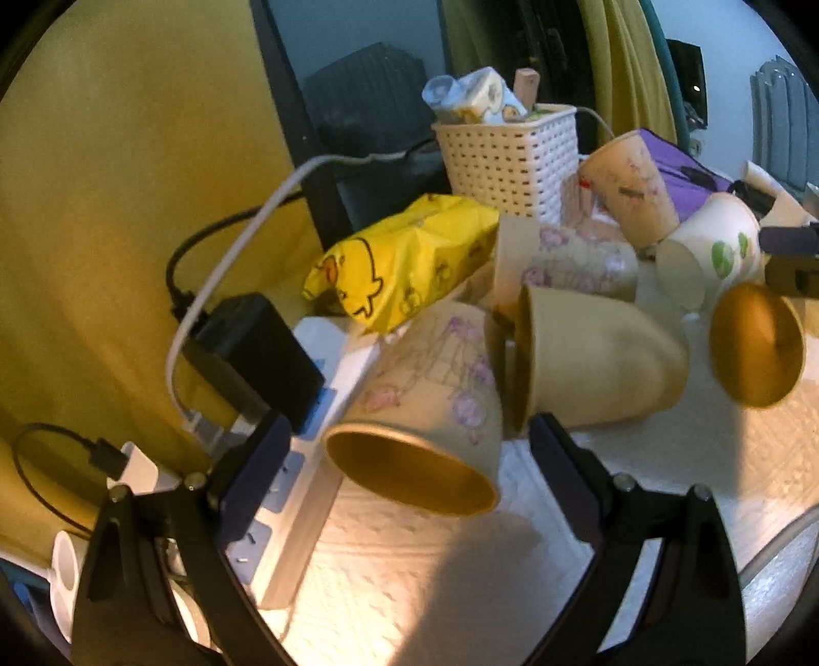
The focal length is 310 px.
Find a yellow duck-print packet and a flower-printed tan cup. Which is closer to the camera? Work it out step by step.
Yellow duck-print packet: at (405, 256), depth ~ 17.0 cm
Flower-printed tan cup: at (425, 405), depth ~ 9.9 cm
Depths: 9.9 < 17.0
Answer: flower-printed tan cup
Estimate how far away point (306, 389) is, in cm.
15.3
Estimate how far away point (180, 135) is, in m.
0.089
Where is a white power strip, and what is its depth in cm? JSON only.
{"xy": [302, 492], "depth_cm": 12.9}
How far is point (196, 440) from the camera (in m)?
0.127
